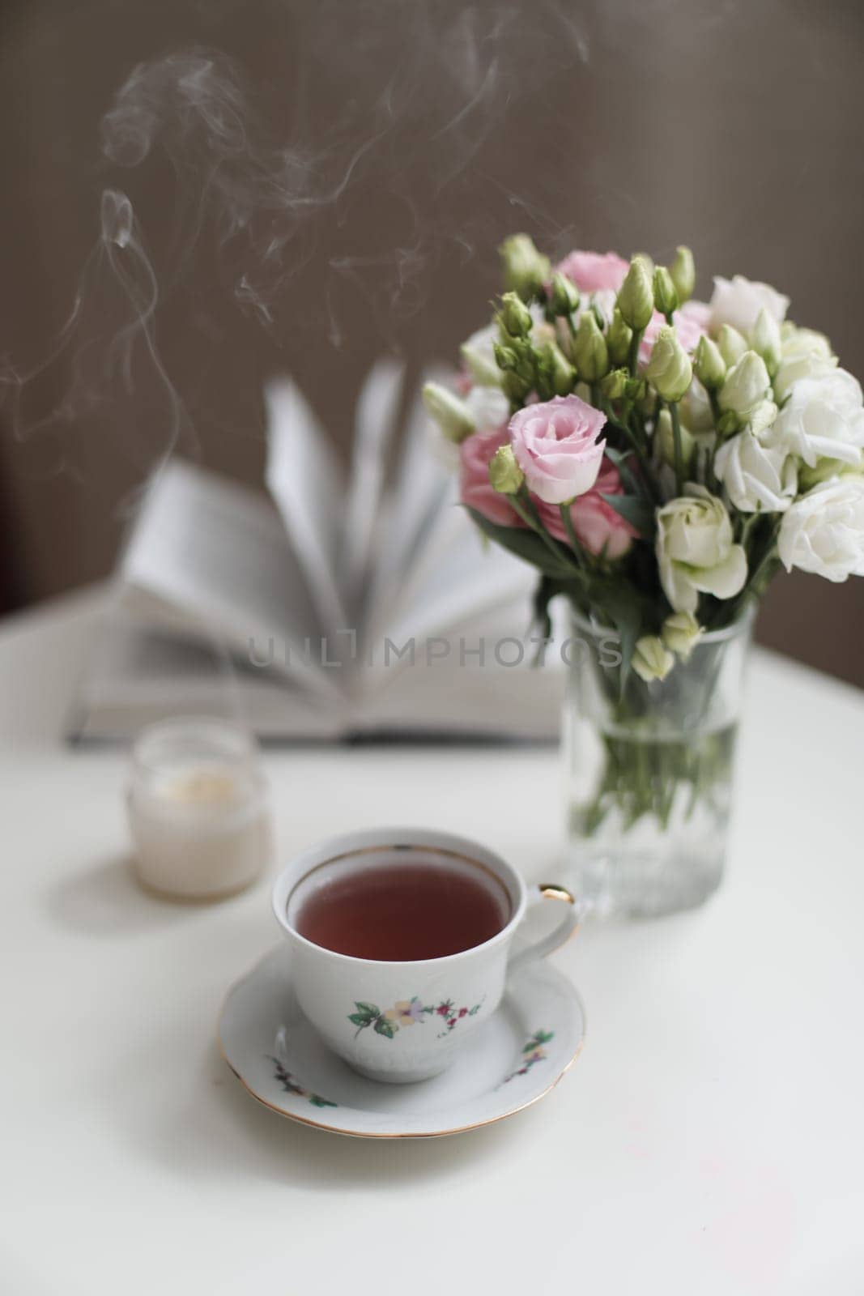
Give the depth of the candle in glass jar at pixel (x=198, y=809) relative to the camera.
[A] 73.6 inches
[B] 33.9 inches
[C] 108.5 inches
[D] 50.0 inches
[B]
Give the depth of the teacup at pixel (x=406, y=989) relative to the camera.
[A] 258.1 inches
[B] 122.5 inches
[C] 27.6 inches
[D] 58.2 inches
[C]
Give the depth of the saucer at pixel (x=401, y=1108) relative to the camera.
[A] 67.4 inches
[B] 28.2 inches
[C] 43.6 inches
[B]
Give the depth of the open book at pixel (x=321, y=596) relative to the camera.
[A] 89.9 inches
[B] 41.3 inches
[B]
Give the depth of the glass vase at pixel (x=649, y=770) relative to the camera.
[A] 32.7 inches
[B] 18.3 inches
[A]
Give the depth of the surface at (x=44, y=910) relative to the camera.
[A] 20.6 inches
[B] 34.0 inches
[B]
